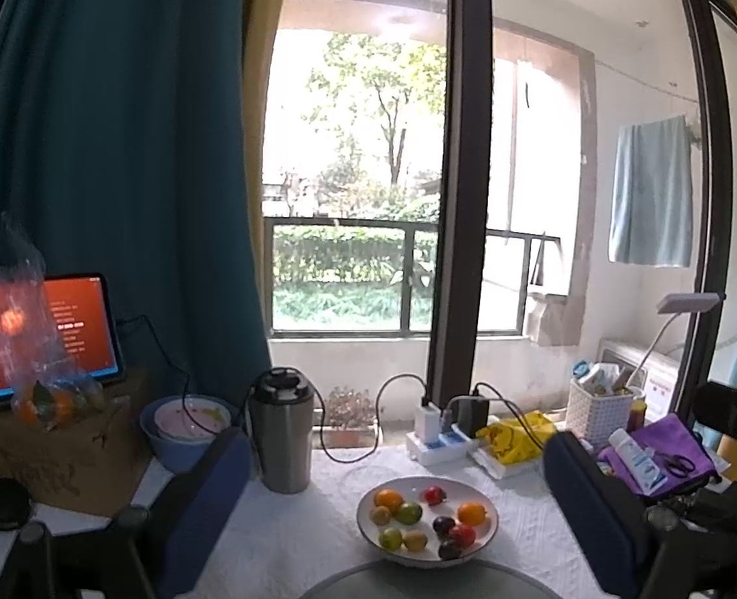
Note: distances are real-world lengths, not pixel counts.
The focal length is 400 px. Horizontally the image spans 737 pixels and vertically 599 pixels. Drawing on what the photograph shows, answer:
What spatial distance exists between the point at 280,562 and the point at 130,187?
0.561 meters

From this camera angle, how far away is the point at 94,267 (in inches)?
20.93

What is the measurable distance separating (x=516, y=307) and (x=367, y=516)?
2128 mm

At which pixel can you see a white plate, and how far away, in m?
(371, 524), 0.442 m

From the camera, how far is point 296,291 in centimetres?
208.3

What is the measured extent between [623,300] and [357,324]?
65.35 inches

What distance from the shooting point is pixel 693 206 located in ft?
4.070

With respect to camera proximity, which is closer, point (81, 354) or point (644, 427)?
point (81, 354)

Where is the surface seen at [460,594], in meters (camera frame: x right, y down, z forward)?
(0.093, 0.311, 0.331)

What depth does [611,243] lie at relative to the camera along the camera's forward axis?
5.464 ft

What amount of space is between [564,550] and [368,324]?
1822 millimetres

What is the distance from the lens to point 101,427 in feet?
1.247

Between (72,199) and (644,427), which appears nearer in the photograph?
(72,199)

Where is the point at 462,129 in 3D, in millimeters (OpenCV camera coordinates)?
(158, -298, 641)

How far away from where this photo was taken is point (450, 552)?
37.2 cm

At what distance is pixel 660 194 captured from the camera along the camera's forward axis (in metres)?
1.406

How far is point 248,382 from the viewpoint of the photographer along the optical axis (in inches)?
22.52

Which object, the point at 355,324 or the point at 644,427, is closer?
the point at 644,427
